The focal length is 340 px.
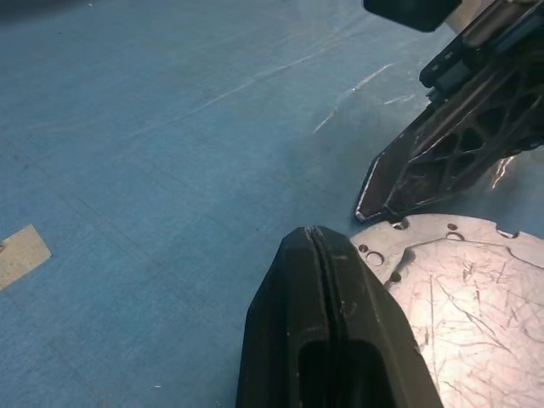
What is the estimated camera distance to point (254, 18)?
35.1 cm

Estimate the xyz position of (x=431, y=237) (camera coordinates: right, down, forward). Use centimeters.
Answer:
(5.5, 1.1, 11.5)

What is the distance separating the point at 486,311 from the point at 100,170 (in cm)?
18.2

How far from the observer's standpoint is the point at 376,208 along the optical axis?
0.462 feet

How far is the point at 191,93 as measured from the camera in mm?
237

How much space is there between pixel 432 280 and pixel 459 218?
0.032 m

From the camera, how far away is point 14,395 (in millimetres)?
106

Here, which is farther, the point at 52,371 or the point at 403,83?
the point at 403,83

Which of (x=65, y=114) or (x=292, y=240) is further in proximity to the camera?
(x=65, y=114)

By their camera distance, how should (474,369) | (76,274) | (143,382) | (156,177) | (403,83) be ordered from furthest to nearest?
(403,83) > (156,177) > (76,274) > (143,382) > (474,369)

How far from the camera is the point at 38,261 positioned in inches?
5.50

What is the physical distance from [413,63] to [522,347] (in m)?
0.262

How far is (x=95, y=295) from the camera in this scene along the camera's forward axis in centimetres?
12.9

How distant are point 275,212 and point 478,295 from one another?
3.57 inches

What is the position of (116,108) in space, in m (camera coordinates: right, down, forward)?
(-0.105, -0.066, 0.221)

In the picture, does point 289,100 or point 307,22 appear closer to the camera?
point 289,100

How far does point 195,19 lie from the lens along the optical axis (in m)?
0.343

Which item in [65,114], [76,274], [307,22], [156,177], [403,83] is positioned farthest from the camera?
[307,22]

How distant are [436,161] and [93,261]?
14.2cm

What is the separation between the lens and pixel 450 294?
0.317 ft

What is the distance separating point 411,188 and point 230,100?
15.0cm

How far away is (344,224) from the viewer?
157 millimetres

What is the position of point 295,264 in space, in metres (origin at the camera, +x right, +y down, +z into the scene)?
(0.005, 0.013, 0.074)
